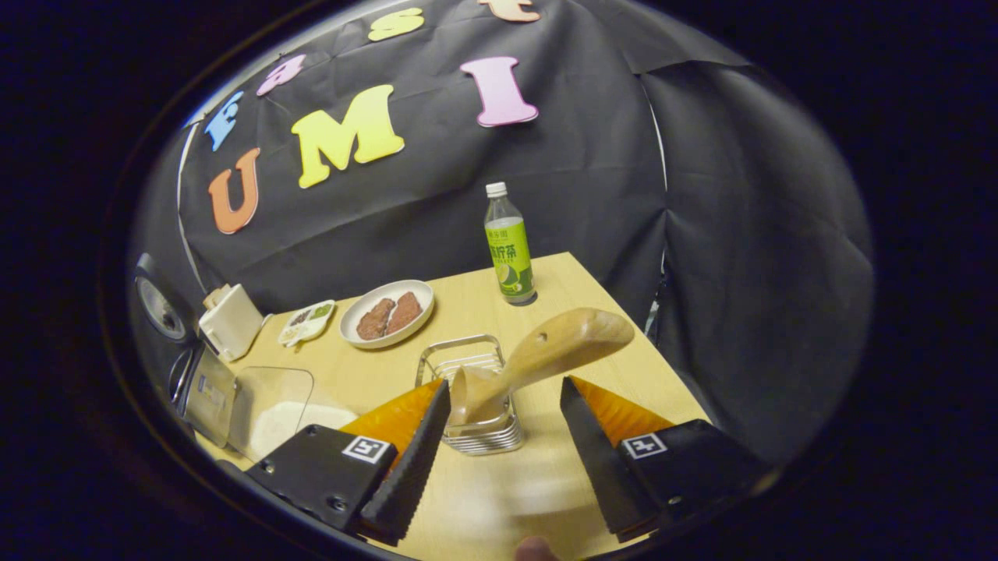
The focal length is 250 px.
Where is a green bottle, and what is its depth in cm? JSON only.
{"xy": [504, 219], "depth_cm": 35.0}
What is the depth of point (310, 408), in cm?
24.6
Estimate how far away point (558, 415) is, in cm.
21.5
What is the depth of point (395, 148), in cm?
54.3
